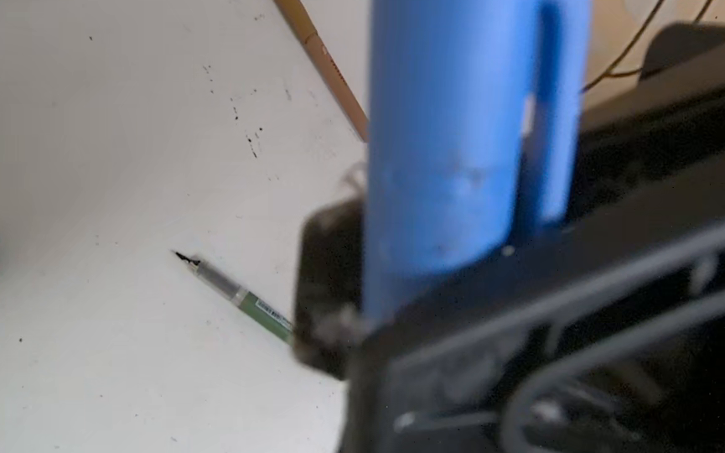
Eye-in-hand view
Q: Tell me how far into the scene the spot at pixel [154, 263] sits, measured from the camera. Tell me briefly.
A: The depth of the spot at pixel [154, 263] is 332 mm.
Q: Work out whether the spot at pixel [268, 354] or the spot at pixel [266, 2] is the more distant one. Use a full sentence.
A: Of the spot at pixel [268, 354] and the spot at pixel [266, 2], the one with the larger depth is the spot at pixel [266, 2].
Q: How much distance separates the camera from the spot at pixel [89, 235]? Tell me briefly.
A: The depth of the spot at pixel [89, 235] is 323 mm.
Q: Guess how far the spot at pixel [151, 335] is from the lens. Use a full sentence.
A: The spot at pixel [151, 335] is at a depth of 316 mm.
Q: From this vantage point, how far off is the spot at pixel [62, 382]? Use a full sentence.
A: Measured from the camera, the spot at pixel [62, 382] is 288 mm away.
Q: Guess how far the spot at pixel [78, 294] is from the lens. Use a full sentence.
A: The spot at pixel [78, 294] lies at roughly 308 mm from the camera.
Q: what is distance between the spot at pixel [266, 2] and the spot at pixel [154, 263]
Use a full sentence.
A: The distance from the spot at pixel [266, 2] to the spot at pixel [154, 263] is 211 mm.
